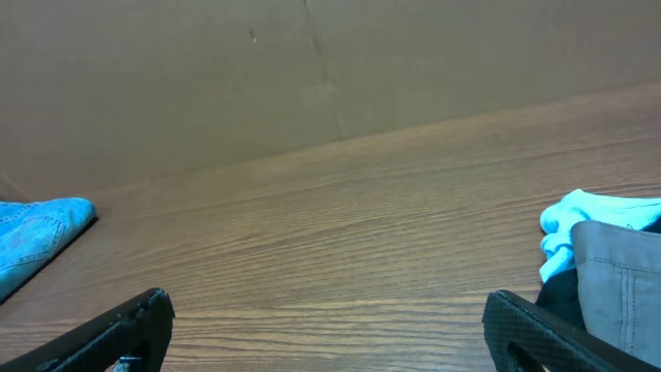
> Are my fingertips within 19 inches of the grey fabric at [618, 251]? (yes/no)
Yes.
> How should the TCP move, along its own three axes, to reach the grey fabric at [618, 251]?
Right 8.1 inches; down 2.8 inches; forward 4.9 inches.
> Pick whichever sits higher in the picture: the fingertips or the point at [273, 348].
The fingertips.
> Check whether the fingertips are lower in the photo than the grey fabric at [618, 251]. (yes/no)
Yes.
